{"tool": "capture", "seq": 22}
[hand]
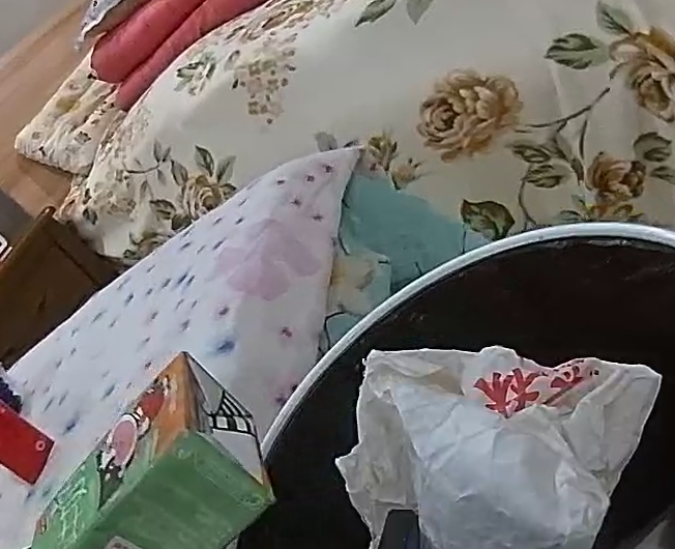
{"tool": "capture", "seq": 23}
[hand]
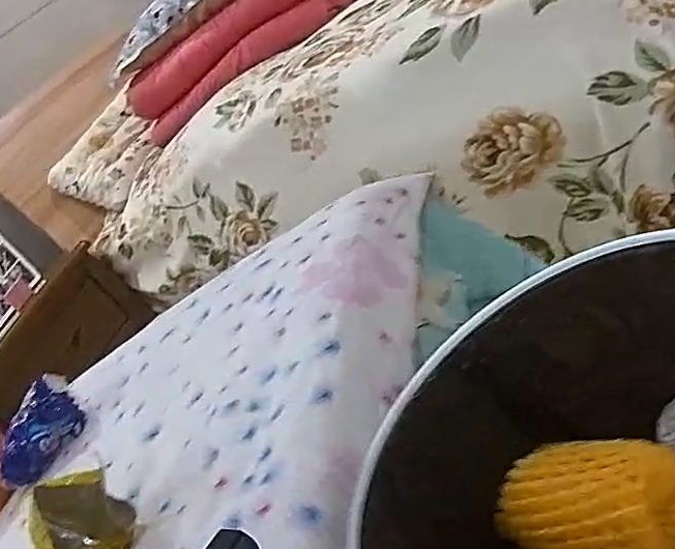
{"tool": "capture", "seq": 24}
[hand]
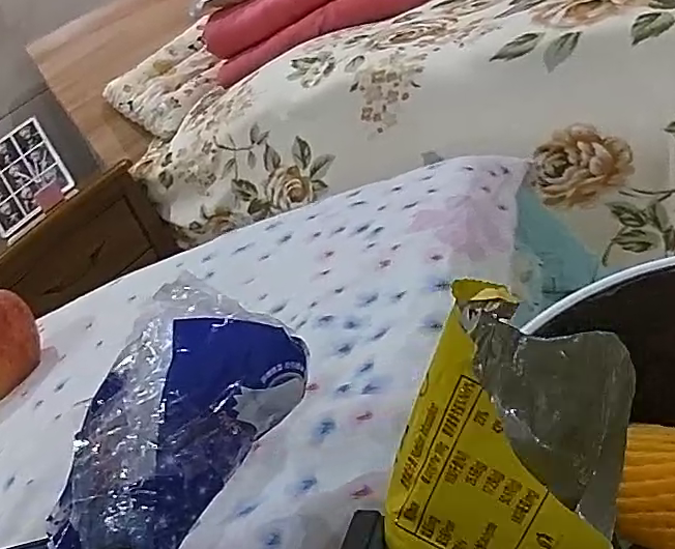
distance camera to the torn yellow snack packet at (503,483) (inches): 4
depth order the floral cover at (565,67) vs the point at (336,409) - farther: floral cover at (565,67)
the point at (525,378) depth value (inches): 4
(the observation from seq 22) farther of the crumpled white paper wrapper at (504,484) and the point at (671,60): point at (671,60)
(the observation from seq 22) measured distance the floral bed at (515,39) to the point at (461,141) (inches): 6
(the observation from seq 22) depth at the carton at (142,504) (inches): 6
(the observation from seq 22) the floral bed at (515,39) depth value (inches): 28
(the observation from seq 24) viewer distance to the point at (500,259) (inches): 14
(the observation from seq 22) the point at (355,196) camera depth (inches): 17
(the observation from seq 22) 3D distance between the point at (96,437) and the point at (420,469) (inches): 10
